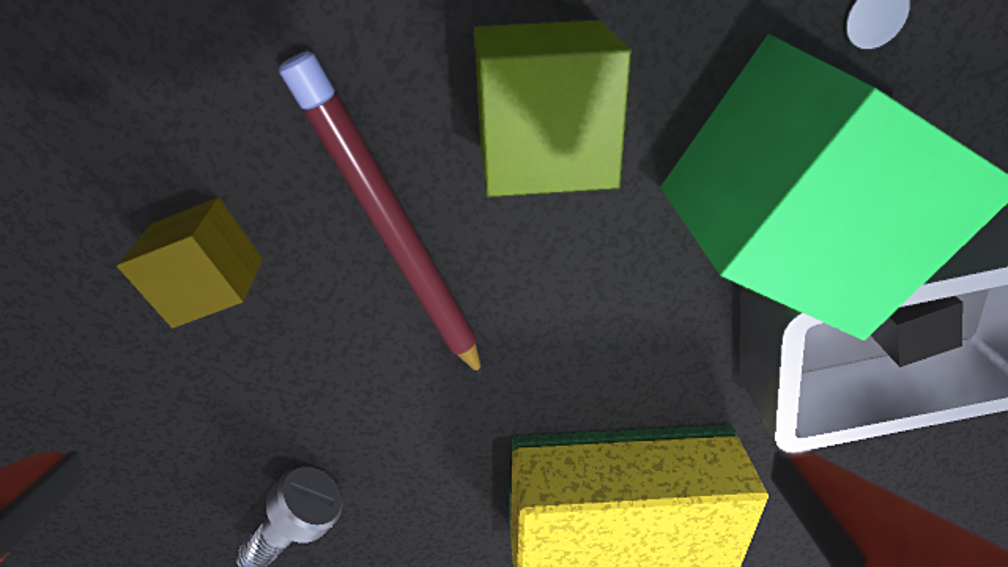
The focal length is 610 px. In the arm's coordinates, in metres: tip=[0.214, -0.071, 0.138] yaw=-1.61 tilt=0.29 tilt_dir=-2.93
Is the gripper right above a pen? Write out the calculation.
Pen: at (378, 200)
Where the gripper would land: (437, 149)
Offset right in the image ≈ -0.020 m
Offset up in the image ≈ -0.013 m
Image right, in the arm's axes = (cos(yaw), sin(yaw)) = (cos(-1.61), sin(-1.61)) = (-0.039, -0.999)
Image up, in the arm's axes = (-sin(yaw), cos(yaw)) = (0.999, -0.039)
Move = offset right × image right + offset up × image up = -0.020 × (-0.039, -0.999) + (-0.013) × (0.999, -0.039) = (-0.012, 0.020) m
Target = tip + move = (0.214, -0.071) + (-0.012, 0.020) = (0.202, -0.051) m
Distance to move = √((-0.012)² + 0.020²) = 0.023 m
Lined up (within 0.02 m)? 0.023 ≥ 0.02, so no
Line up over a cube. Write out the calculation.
Cube: at (827, 191)
Where the gripper would land: (437, 149)
Offset right in the image ≈ 0.097 m
Offset up in the image ≈ 0.009 m (measured parallel to the ground, though from here the point appears below the landing spot)
Image right, in the arm's axes = (cos(yaw), sin(yaw)) = (cos(-1.61), sin(-1.61)) = (-0.039, -0.999)
Image up, in the arm's axes = (-sin(yaw), cos(yaw)) = (0.999, -0.039)
Move = offset right × image right + offset up × image up = 0.097 × (-0.039, -0.999) + 0.009 × (0.999, -0.039) = (0.005, -0.097) m
Target = tip + move = (0.214, -0.071) + (0.005, -0.097) = (0.219, -0.168) m
Distance to move = √(0.005² + (-0.097)²) = 0.097 m
Lined up to begin with (within 0.02 m)? 0.097 ≥ 0.02, so no
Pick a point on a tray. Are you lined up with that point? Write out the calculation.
Tray: at (863, 375)
Where the gripper would land: (437, 149)
Offset right in the image ≈ 0.171 m
Offset up in the image ≈ -0.098 m
Image right, in the arm's axes = (cos(yaw), sin(yaw)) = (cos(-1.61), sin(-1.61)) = (-0.039, -0.999)
Image up, in the arm's axes = (-sin(yaw), cos(yaw)) = (0.999, -0.039)
Move = offset right × image right + offset up × image up = 0.171 × (-0.039, -0.999) + (-0.098) × (0.999, -0.039) = (-0.105, -0.167) m
Target = tip + move = (0.214, -0.071) + (-0.105, -0.167) = (0.109, -0.238) m
Distance to move = √((-0.105)² + (-0.167)²) = 0.197 m
Lined up (within 0.02 m)? 0.197 ≥ 0.02, so no
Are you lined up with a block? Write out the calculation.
Block: at (550, 106)
Where the gripper would land: (437, 149)
Offset right in the image ≈ 0.029 m
Offset up in the image ≈ 0.025 m
Image right, in the arm's axes = (cos(yaw), sin(yaw)) = (cos(-1.61), sin(-1.61)) = (-0.039, -0.999)
Image up, in the arm's axes = (-sin(yaw), cos(yaw)) = (0.999, -0.039)
Move = offset right × image right + offset up × image up = 0.029 × (-0.039, -0.999) + 0.025 × (0.999, -0.039) = (0.024, -0.030) m
Target = tip + move = (0.214, -0.071) + (0.024, -0.030) = (0.238, -0.101) m
Distance to move = √(0.024² + (-0.030)²) = 0.038 m
Lined up (within 0.02 m)? 0.038 ≥ 0.02, so no
